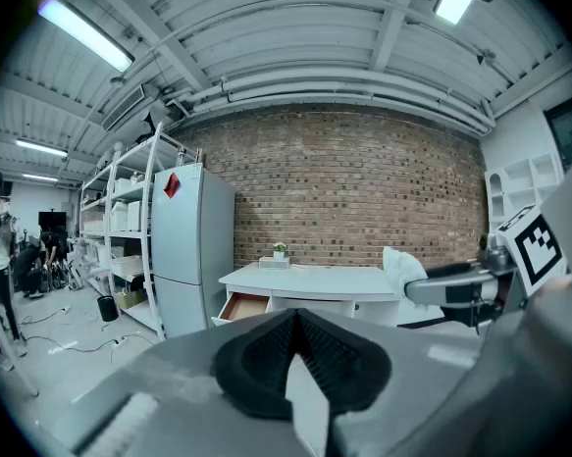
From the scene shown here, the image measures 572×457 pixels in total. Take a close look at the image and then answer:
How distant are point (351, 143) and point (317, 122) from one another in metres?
0.424

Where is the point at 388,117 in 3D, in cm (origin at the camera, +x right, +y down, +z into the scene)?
(111.5, -125.5, 121.5)

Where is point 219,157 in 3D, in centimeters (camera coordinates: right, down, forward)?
(-75.5, -80.6, 151.3)

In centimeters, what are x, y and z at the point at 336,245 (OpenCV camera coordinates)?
(45.8, 15.7, 130.1)

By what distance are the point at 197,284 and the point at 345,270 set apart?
113.9 cm

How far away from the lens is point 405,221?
118.9 cm

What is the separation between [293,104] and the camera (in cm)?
138.1

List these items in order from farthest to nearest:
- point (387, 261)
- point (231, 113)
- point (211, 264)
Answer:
1. point (231, 113)
2. point (211, 264)
3. point (387, 261)

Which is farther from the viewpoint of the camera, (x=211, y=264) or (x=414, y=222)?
(x=414, y=222)

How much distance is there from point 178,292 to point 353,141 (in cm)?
201.8

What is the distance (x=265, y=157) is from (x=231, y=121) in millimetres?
725

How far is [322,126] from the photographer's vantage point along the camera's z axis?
132.7 cm

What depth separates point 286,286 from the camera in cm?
82.5

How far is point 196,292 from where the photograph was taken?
0.874 m

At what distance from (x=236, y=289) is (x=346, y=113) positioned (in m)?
1.940

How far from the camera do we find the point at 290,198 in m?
1.374

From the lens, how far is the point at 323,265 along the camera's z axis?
131.9 cm

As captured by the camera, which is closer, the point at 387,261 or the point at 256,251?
the point at 387,261

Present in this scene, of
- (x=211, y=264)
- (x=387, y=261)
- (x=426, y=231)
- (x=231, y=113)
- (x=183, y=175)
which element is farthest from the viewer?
(x=231, y=113)

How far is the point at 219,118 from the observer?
153.5 centimetres

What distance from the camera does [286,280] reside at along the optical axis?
0.920 metres

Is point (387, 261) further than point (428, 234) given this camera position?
No

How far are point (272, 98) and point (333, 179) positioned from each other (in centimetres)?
109.6
